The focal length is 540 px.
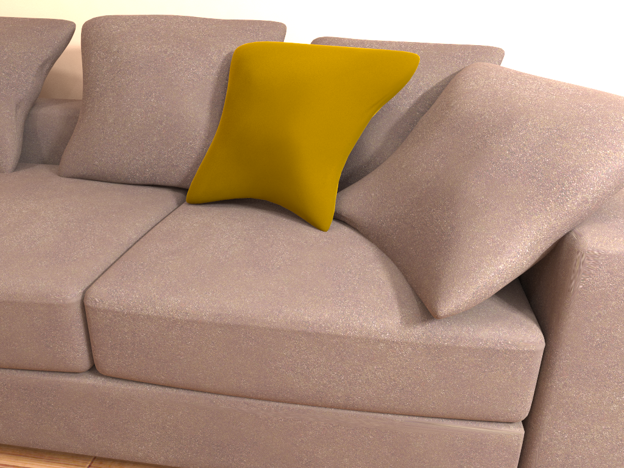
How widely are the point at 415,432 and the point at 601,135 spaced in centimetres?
75

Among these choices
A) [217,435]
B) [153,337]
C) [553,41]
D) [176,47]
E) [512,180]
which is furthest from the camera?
[553,41]

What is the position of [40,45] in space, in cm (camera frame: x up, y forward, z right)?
(73, 208, -104)

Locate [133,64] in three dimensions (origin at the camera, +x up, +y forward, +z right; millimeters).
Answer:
(570, 1816, -599)

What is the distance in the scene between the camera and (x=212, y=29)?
1885mm

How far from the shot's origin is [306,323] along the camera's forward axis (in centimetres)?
115

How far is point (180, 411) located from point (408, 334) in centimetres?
59

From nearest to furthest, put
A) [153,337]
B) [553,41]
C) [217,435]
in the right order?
[153,337] → [217,435] → [553,41]

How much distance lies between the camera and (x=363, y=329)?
114 cm

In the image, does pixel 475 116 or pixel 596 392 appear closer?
pixel 596 392

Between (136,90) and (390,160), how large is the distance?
903mm

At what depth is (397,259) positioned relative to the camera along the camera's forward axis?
131 cm

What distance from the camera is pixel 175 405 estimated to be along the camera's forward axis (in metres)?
1.30

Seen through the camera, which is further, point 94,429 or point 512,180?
point 94,429

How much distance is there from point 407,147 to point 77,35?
179cm

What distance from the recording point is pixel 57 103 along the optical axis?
7.27 ft

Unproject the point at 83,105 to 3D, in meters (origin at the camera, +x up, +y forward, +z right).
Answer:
(0.46, 1.94, -0.82)

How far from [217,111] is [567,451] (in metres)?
1.38

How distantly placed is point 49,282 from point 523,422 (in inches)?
45.1

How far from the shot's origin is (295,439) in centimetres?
129

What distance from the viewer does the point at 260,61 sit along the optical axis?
63.8 inches

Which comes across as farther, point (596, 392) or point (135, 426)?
point (135, 426)

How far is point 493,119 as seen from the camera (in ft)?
4.05
